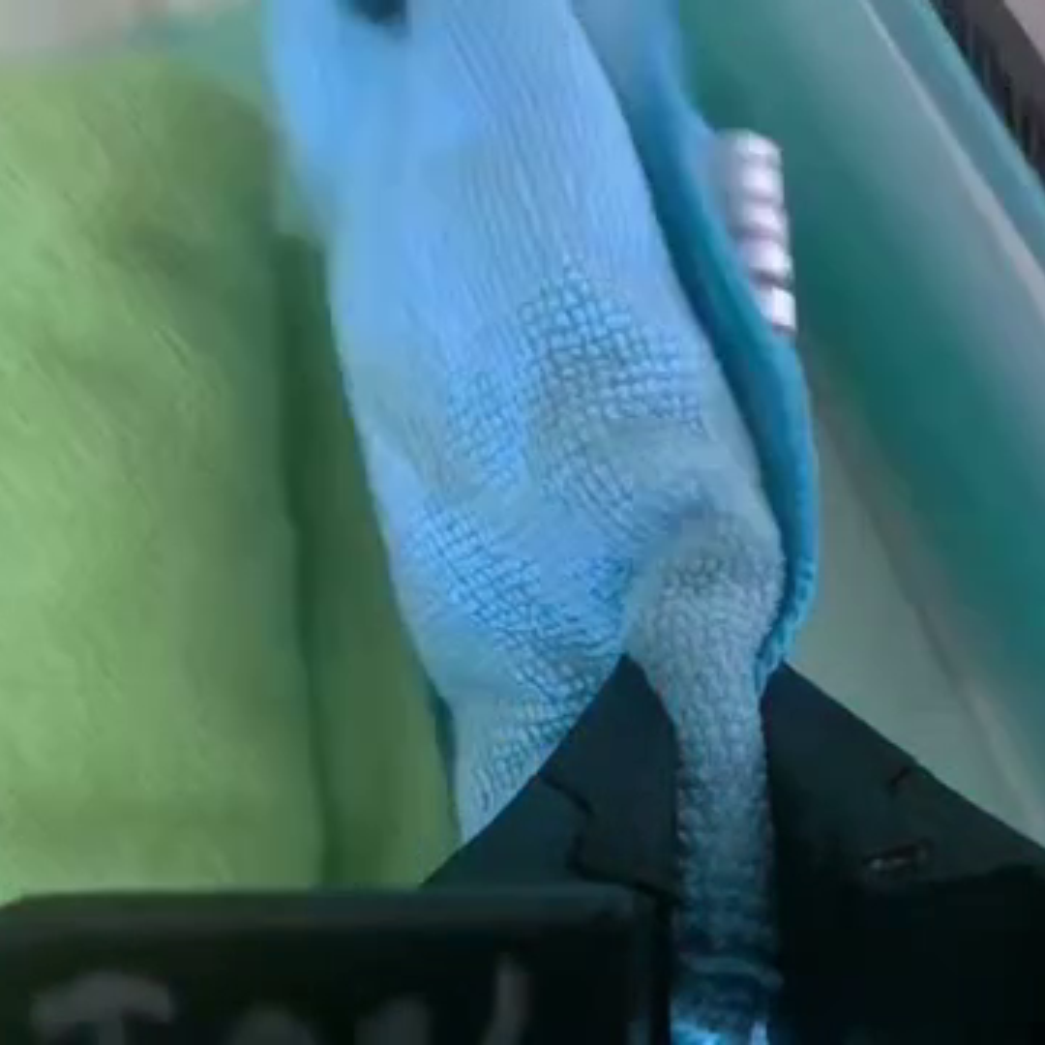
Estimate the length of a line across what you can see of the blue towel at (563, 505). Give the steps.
Real size ≈ 5.3 cm
Opposite edges: (390, 549), (809, 444)
Size in pixels = sqrt((809 - 390)^2 + (549 - 444)^2) = 432 px
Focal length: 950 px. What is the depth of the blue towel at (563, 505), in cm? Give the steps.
Distance = focal length * real size / size in pixels = 950 * 5.3 / 432 = 11.7 cm
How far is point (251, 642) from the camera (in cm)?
12.4
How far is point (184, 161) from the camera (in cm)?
14.4
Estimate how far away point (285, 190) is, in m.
0.155
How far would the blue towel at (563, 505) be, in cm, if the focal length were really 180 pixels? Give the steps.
Distance = focal length * real size / size in pixels = 180 * 5.3 / 432 = 2.2 cm
